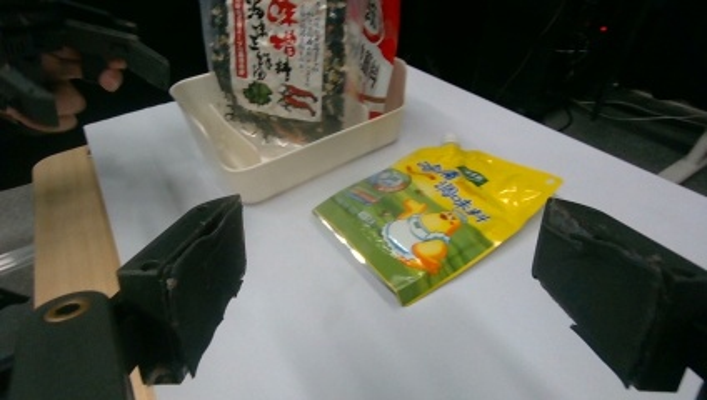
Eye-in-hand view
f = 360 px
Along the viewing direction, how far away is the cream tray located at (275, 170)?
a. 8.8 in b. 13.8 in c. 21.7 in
b
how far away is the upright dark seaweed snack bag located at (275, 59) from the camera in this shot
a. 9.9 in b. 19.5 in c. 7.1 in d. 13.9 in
d
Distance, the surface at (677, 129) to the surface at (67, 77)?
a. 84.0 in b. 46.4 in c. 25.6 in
a
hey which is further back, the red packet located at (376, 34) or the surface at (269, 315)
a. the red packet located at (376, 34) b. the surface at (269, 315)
a
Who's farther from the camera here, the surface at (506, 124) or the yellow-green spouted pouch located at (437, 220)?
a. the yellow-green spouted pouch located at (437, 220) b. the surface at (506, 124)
b
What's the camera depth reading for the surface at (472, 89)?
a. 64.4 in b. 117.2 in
a
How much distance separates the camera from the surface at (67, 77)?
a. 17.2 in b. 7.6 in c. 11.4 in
c
